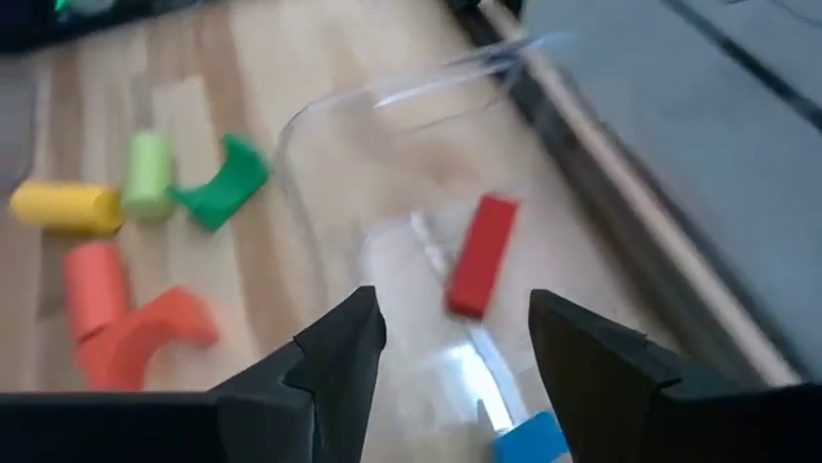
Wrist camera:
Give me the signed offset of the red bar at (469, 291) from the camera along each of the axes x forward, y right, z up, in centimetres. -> (24.0, 2.9, -3.2)
